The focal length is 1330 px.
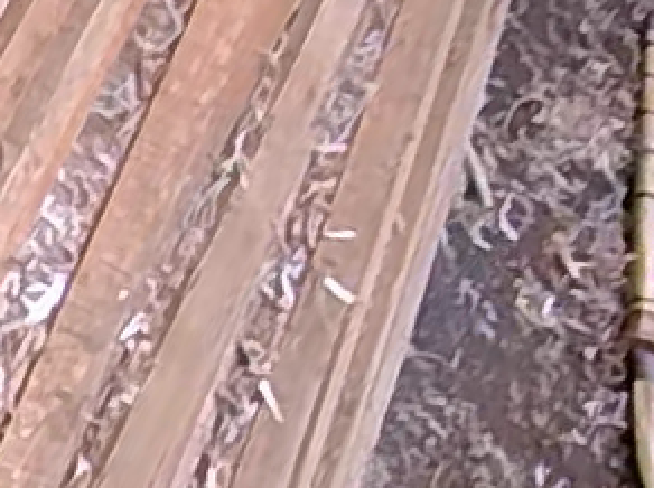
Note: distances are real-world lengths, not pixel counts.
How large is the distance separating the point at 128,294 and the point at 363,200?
0.19 meters

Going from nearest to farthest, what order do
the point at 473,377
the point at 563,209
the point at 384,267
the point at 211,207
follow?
the point at 211,207, the point at 384,267, the point at 473,377, the point at 563,209

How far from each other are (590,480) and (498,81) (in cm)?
33.0

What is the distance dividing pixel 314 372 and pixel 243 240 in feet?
0.29

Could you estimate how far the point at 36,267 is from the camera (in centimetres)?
66.3

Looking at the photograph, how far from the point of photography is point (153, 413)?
0.67m

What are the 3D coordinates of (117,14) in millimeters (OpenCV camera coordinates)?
(-106, -116, 667)

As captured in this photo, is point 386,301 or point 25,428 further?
point 386,301

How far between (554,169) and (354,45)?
0.33 meters

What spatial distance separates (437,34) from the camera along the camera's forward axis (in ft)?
2.90

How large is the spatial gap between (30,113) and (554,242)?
1.930 feet

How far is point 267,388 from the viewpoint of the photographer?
744mm

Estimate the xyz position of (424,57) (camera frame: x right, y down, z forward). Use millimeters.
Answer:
(63, -121, 868)

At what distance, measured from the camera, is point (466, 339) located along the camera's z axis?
3.290 feet

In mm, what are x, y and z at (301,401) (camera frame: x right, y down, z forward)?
(-14, 88, 745)

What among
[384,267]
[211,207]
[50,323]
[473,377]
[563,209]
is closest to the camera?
[50,323]

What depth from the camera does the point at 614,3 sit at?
3.984 ft

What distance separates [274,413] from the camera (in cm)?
74.0

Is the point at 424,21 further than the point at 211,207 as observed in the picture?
Yes

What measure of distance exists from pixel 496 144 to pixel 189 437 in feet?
1.58

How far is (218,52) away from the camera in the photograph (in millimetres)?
748

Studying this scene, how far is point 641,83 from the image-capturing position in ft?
3.89

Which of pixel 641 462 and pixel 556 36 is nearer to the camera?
pixel 641 462
